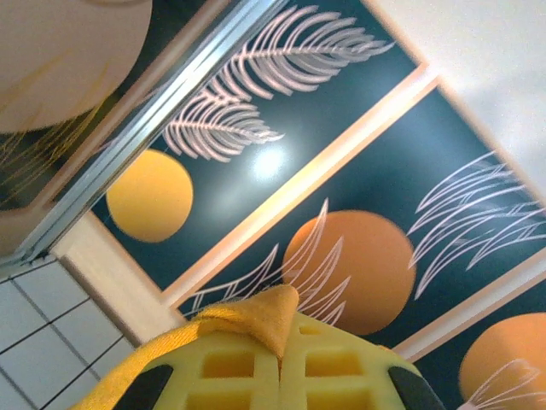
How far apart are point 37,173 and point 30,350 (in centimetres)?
27.1

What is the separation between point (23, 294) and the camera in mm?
564

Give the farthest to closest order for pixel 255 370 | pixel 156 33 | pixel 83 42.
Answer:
pixel 156 33 > pixel 83 42 > pixel 255 370

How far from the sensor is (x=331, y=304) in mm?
608

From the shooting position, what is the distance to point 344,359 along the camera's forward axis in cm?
7.1

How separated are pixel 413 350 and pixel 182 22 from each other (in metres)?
0.645

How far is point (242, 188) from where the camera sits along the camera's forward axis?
60.0cm

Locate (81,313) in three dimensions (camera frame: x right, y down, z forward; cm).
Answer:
(-35.4, 19.9, 62.4)

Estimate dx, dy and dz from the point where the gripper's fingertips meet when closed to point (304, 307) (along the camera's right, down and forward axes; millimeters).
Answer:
(60, 148, 523)

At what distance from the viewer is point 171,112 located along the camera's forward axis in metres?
0.582

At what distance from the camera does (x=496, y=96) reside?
20.00 inches

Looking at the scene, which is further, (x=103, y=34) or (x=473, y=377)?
(x=473, y=377)

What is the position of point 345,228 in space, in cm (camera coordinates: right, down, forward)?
(12.8, 3.7, 58.2)

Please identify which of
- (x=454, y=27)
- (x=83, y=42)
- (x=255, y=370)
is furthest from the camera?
(x=454, y=27)

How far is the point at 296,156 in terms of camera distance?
57.6 cm

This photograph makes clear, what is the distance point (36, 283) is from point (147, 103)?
0.374 metres

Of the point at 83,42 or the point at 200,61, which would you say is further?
the point at 200,61

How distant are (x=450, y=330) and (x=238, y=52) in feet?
1.954

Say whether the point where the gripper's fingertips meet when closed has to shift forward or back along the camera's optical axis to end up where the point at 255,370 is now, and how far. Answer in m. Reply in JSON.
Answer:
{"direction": "back", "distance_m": 0.031}

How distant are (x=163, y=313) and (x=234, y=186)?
0.296 m

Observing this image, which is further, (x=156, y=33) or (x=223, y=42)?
(x=223, y=42)

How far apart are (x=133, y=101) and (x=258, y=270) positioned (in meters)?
0.353

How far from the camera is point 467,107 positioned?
518 millimetres

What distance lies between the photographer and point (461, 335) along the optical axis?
57.8cm

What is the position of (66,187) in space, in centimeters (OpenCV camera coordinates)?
(-36.3, -3.5, 59.1)

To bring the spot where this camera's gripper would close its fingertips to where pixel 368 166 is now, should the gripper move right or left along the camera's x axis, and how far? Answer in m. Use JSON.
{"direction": "right", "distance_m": 0.160}

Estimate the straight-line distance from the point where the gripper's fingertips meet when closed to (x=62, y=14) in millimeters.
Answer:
372
